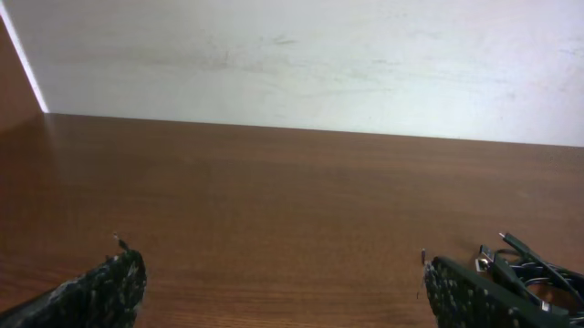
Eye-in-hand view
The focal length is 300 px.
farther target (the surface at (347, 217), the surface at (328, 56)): surface at (328, 56)
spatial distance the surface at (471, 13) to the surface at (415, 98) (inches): 6.5
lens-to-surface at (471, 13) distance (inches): 19.9
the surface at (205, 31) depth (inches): 21.4
